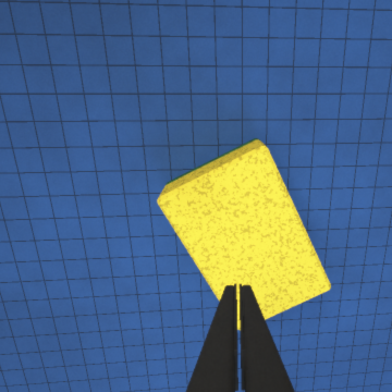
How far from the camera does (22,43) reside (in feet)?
0.601

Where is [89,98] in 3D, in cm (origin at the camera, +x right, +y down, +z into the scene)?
(-6.0, -5.7, 19.0)

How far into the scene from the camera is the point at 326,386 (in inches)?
9.87

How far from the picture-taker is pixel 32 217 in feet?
0.708

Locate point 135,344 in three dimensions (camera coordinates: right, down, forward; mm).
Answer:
(-45, 114, 245)

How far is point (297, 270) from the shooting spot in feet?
0.589

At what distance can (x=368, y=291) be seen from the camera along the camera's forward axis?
219 mm

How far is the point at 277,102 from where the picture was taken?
182 millimetres

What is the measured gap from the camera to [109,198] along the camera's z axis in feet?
0.684

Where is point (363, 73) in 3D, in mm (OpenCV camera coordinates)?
(102, -75, 172)

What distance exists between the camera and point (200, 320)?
0.235 m

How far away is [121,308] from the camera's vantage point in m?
0.235
